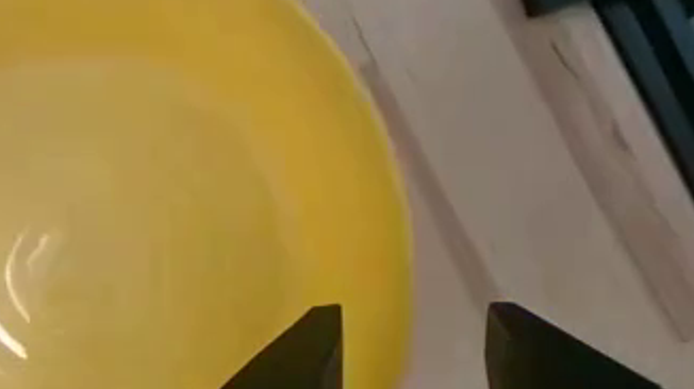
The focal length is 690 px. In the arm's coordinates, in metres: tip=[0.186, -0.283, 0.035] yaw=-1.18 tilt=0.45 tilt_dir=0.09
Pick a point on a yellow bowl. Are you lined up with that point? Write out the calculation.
Yellow bowl: pixel (35, 168)
Spot straight below the gripper: (401, 330)
Offset right in the image ≈ -0.072 m
Offset up in the image ≈ 0.033 m
Image right, in the arm's axes = (cos(yaw), sin(yaw)) = (cos(-1.18), sin(-1.18)) = (0.381, -0.925)
Image up, in the arm's axes = (-sin(yaw), cos(yaw)) = (0.925, 0.381)
Move = offset right · image right + offset up · image up = -0.072 · (0.381, -0.925) + 0.033 · (0.925, 0.381) = (0.003, 0.079) m
Goal = tip + move = (0.186, -0.283) + (0.003, 0.079) = (0.189, -0.204) m
Distance to move = √(0.003² + 0.079²) = 0.079 m
Lined up (within 0.02 m)? 0.079 ≥ 0.02, so no
